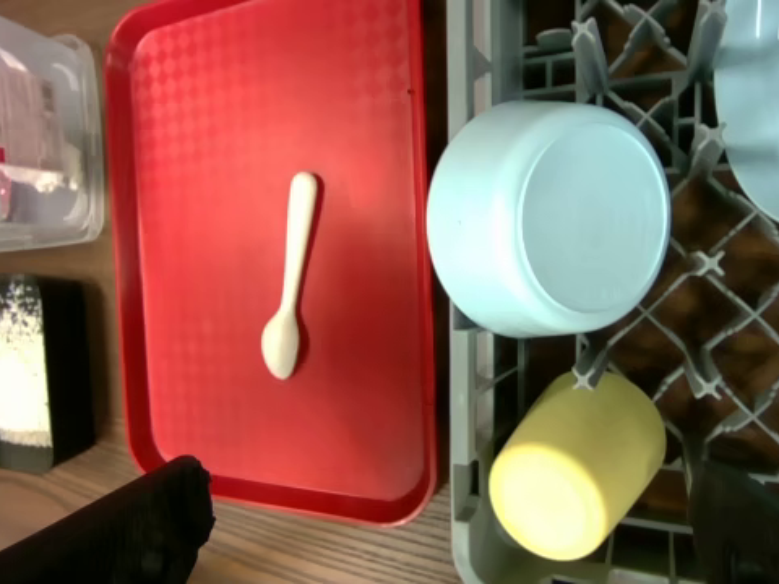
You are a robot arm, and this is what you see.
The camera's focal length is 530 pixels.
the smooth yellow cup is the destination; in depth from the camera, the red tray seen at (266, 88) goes closer
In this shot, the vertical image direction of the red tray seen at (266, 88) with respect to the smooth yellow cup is up.
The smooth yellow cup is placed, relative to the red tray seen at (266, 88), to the right in this shot.
